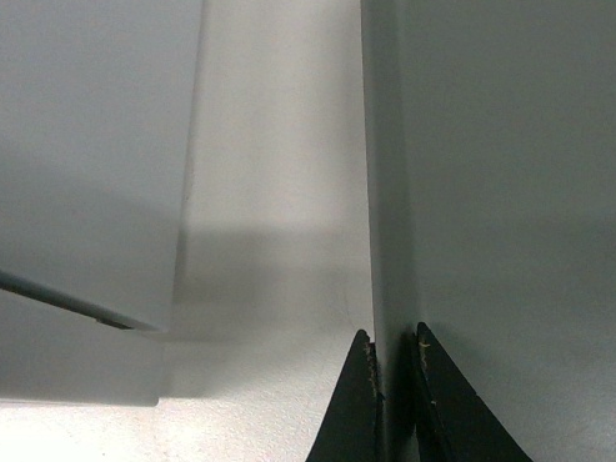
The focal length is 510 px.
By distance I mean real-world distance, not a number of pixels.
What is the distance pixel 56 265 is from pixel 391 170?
0.241 ft

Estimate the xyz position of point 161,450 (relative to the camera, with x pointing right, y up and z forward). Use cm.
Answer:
(-3.6, -5.4, 12.6)

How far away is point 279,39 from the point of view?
16.6cm

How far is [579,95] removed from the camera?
4.71 inches

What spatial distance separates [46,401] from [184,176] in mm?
76

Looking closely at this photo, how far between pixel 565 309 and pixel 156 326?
96mm

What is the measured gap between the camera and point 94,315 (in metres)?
0.109

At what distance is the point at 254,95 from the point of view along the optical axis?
6.29 inches

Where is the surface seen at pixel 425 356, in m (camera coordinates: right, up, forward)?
(0.020, -0.021, 0.084)

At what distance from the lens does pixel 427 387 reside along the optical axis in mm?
79

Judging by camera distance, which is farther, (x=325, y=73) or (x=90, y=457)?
(x=325, y=73)

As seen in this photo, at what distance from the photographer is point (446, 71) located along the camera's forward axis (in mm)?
131

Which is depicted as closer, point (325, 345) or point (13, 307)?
point (13, 307)

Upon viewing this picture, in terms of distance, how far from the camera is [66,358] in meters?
0.097

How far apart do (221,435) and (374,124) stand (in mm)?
82

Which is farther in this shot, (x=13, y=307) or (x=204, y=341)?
(x=204, y=341)

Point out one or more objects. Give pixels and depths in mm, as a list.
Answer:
- tray (557, 174): 111 mm

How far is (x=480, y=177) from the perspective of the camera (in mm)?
116
